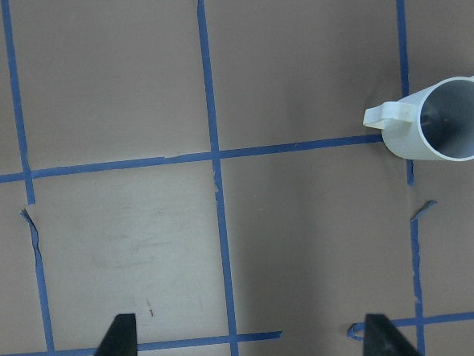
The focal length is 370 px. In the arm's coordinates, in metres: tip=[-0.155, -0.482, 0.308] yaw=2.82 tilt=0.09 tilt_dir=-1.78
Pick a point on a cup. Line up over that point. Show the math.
Cup: at (428, 125)
Going straight down, the gripper lands at: (233, 227)
Error right in the picture ~ 0.242 m
Error up in the picture ~ 0.122 m
Picture right, in the arm's axes = (cos(yaw), sin(yaw)) = (cos(2.82), sin(2.82)) = (-0.949, 0.316)
Picture up, in the arm's axes = (-sin(yaw), cos(yaw)) = (-0.316, -0.949)
Move = error right * picture right + error up * picture up = 0.242 * (-0.949, 0.316) + 0.122 * (-0.316, -0.949) = (-0.268, -0.039) m
Goal = tip + move = (-0.155, -0.482) + (-0.268, -0.039) = (-0.423, -0.521) m
Distance to move = sqrt((-0.268)**2 + (-0.039)**2) = 0.271 m
Lined up before moving (within 0.02 m)? 0.271 >= 0.02, so no
